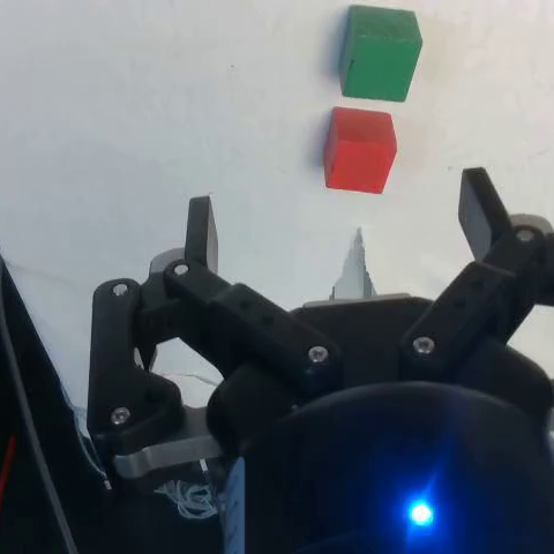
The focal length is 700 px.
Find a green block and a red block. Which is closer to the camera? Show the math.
Green block: at (381, 52), depth ≈ 50.3 cm
Red block: at (360, 149), depth ≈ 56.3 cm
Compare the depths: 50.3 < 56.3
Closer: green block
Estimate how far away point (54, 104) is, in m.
0.602
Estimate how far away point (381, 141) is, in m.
0.563
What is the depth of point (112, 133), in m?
0.621
